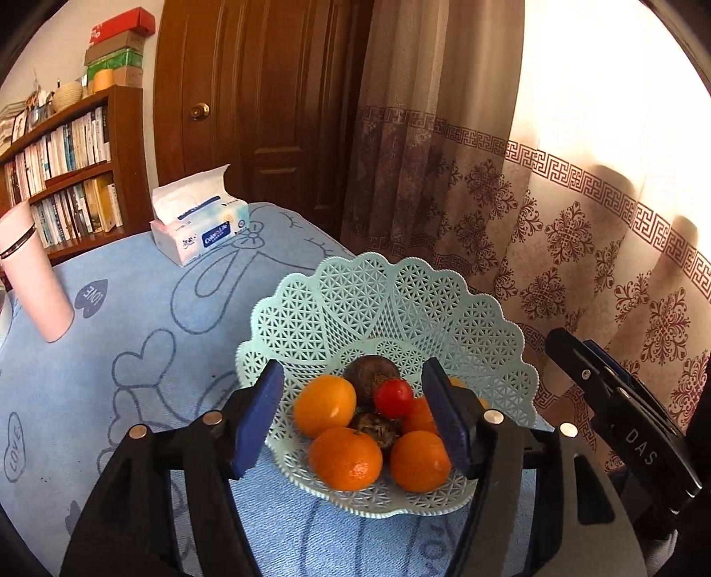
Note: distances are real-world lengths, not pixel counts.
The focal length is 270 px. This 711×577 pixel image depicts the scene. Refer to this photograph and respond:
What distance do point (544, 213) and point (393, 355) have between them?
427 mm

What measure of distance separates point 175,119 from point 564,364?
1.194 m

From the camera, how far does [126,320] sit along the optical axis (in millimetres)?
218

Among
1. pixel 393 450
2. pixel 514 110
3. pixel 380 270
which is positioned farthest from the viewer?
pixel 514 110

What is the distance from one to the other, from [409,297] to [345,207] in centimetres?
82.3

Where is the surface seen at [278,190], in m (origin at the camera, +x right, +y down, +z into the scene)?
(-0.303, -0.416, 1.032)

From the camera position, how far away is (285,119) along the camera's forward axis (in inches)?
34.11

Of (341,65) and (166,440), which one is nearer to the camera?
(166,440)

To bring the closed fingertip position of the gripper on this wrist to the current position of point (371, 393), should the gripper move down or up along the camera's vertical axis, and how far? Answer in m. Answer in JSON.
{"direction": "down", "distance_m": 0.035}

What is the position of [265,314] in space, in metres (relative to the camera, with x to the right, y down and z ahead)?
(-0.065, 0.016, 0.195)

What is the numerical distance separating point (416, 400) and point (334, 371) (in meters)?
0.073

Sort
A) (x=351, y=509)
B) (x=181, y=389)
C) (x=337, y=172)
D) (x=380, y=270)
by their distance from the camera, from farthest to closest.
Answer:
(x=337, y=172)
(x=380, y=270)
(x=181, y=389)
(x=351, y=509)

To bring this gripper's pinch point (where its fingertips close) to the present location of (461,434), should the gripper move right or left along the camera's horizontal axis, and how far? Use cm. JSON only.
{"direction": "right", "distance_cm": 3.3}

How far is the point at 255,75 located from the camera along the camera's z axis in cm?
71.6

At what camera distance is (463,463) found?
0.063m

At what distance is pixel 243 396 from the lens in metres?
0.086

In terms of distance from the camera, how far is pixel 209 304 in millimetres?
255

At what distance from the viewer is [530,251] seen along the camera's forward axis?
46.4cm

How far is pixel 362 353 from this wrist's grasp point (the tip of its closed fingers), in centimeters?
10.6

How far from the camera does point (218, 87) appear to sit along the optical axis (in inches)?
27.34

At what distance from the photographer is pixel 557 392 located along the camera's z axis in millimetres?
417

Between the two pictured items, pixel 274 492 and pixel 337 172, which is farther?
pixel 337 172

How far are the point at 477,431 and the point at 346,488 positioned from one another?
0.268ft

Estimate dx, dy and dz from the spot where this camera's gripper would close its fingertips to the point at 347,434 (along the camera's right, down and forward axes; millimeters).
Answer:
(-2, 39, -2)

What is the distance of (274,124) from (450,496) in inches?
44.02

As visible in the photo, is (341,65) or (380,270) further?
(341,65)

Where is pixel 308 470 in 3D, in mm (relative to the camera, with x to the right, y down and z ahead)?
(-23, 93, 121)
